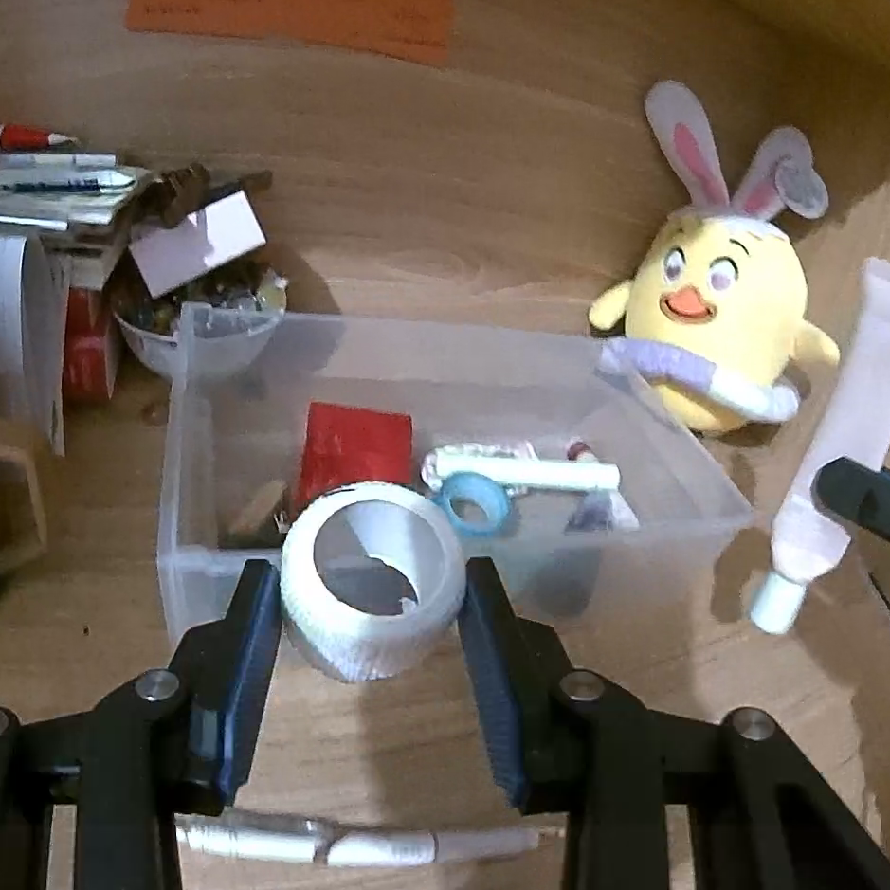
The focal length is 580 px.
Please tell me the depth of the white tape roll near x=353, y=528 as seen from the camera. Answer: 12.3 cm.
Check whether the width of the white tape roll near x=353, y=528 is under 8 cm. Answer: yes
